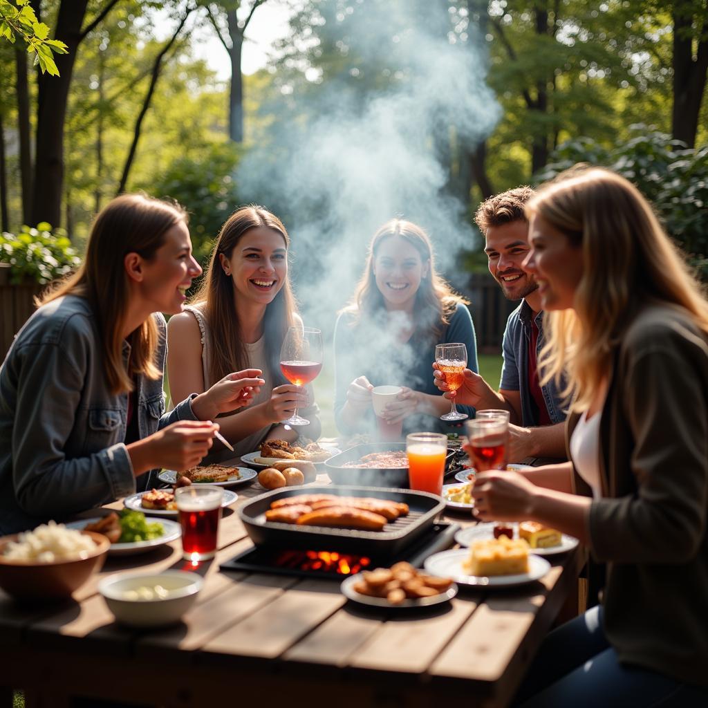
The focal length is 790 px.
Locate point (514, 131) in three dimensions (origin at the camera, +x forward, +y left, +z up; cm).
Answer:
(1806, -365, 505)

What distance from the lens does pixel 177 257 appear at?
2.97 meters

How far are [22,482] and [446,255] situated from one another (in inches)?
599

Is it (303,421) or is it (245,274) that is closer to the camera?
(303,421)

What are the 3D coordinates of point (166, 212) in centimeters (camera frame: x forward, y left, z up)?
(293, 69, 52)

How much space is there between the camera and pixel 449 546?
2.41m

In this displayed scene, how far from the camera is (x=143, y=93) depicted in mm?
21344

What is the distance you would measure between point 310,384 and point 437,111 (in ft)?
45.2

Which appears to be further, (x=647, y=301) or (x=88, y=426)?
(x=88, y=426)

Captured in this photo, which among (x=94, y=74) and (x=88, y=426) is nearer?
(x=88, y=426)

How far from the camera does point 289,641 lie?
172 centimetres

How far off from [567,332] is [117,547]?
158 centimetres

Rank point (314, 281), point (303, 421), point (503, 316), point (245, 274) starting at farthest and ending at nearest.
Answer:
point (503, 316)
point (314, 281)
point (245, 274)
point (303, 421)

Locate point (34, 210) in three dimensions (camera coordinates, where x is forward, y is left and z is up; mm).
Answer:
(10062, 4050, 1817)

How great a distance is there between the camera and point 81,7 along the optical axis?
31.0 feet

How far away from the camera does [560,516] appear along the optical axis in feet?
6.72

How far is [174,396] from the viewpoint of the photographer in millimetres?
4312

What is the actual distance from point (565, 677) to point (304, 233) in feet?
39.1

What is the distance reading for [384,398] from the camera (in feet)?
12.5

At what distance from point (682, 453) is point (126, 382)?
1853mm

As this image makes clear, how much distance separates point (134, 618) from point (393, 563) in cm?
76

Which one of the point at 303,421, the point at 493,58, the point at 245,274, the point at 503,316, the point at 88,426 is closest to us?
the point at 88,426

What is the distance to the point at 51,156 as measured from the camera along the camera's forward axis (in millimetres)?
9836
